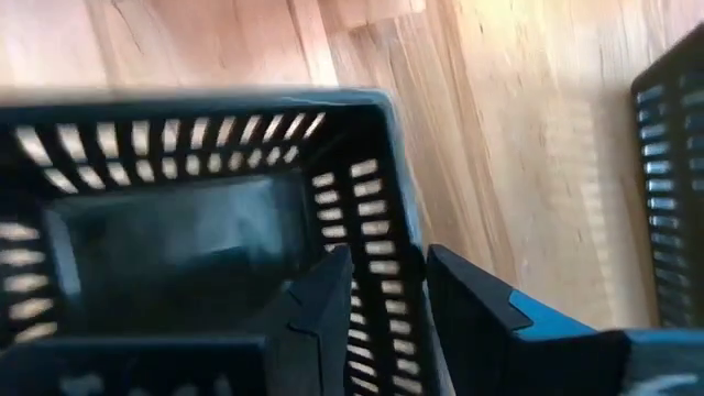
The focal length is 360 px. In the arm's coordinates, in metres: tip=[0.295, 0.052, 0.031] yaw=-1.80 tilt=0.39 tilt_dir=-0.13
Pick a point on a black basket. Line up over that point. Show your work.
Black basket: at (182, 199)
Going straight down, the gripper lands at: (387, 246)
Gap right in the image ≈ -0.086 m
Gap up in the image ≈ 0.019 m
Image right, in the arm's axes = (cos(yaw), sin(yaw)) = (cos(-1.80), sin(-1.80)) = (-0.227, -0.974)
Image up, in the arm's axes = (-sin(yaw), cos(yaw)) = (0.974, -0.227)
Move = gap right · image right + gap up · image up = -0.086 · (-0.227, -0.974) + 0.019 · (0.974, -0.227) = (0.038, 0.079) m
Target = tip + move = (0.295, 0.052) + (0.038, 0.079) = (0.333, 0.131) m
Length of the move = √(0.038² + 0.079²) = 0.088 m
Lined up before moving (within 0.02 m)? 0.088 ≥ 0.02, so no
